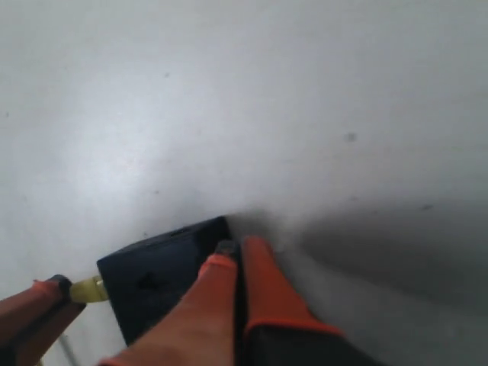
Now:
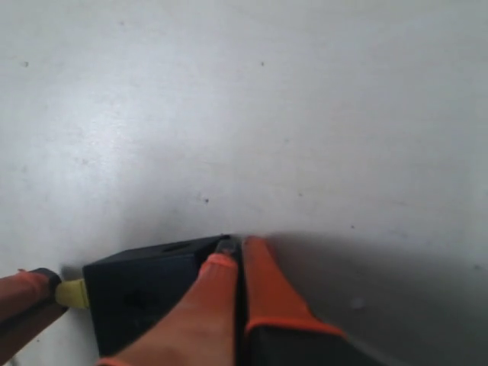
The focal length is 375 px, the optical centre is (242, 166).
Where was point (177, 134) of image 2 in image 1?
[122, 154]
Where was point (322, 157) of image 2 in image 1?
[220, 148]
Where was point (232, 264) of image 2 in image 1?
on the gripper
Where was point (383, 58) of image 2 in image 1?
[238, 65]
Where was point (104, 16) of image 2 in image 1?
[54, 75]
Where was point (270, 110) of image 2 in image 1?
[178, 121]
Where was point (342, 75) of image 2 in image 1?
[217, 84]
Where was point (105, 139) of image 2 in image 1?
[75, 170]
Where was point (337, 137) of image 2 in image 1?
[225, 131]
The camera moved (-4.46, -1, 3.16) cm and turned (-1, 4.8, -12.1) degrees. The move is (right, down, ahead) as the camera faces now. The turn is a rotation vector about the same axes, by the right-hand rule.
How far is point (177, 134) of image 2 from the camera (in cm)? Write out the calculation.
Match in image 1: (122, 154)
Lens distortion: small
Corrected for the turn = (122, 154) rotated by (1, -4.8, 12.1) degrees = (93, 118)
Disparity in x = 93 - 177 = -84 px
Pixels from centre = 93 - 242 = -149 px
Depth = (focal length * move right - pixels from centre * move ahead) / disparity = (375 * (-4.46) - (-149) * 3.16) / (-84) = (-1672.5 - (-470.84)) / (-84) = -1201.66 / (-84) = 14.3 cm
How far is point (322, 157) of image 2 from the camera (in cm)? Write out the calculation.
Match in image 1: (220, 148)
Lens distortion: small
Corrected for the turn = (220, 148) rotated by (1, -4.8, 12.1) degrees = (193, 134)
Disparity in x = 193 - 322 = -129 px
Pixels from centre = 193 - 242 = -49 px
Depth = (focal length * move right - pixels from centre * move ahead) / disparity = (375 * (-4.46) - (-49) * 3.16) / (-129) = (-1672.5 - (-154.84)) / (-129) = -1517.66 / (-129) = 11.8 cm
